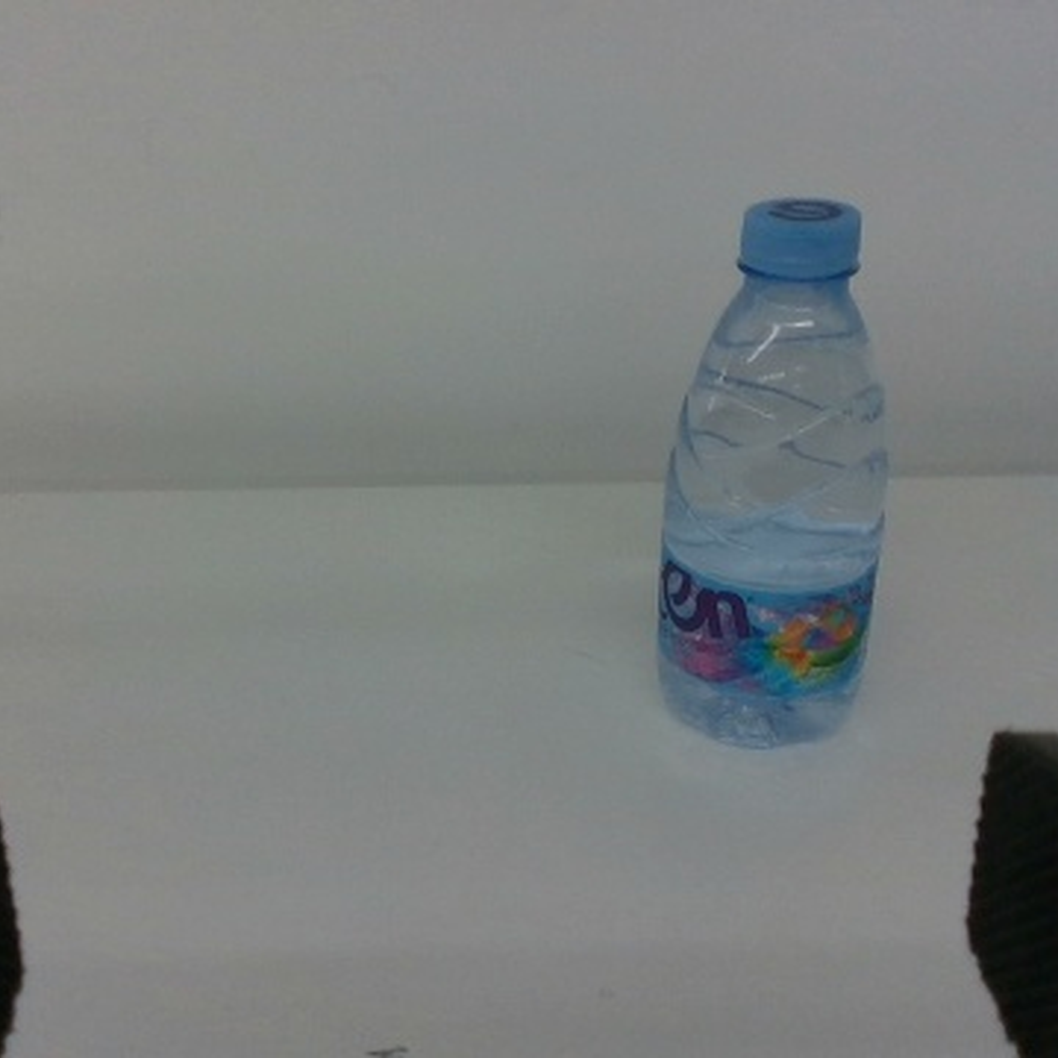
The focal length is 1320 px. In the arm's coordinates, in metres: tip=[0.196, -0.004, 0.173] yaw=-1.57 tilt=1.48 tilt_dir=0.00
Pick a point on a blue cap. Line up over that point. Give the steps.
Blue cap: pixel (794, 230)
Where the gripper would land: below the picture
Offset right in the picture ~ 0.087 m
Offset up in the picture ~ 0.265 m
Picture right, in the arm's axes = (cos(yaw), sin(yaw)) = (cos(-1.57), sin(-1.57)) = (0.001, -1.000)
Picture up, in the arm's axes = (-sin(yaw), cos(yaw)) = (1.000, 0.001)
Move = offset right * picture right + offset up * picture up = 0.087 * (0.001, -1.000) + 0.265 * (1.000, 0.001) = (0.265, -0.087) m
Target = tip + move = (0.196, -0.004) + (0.265, -0.087) = (0.461, -0.091) m
Distance to move = sqrt(0.265**2 + (-0.087)**2) = 0.279 m
Lined up to begin with (within 0.02 m)? 0.279 >= 0.02, so no
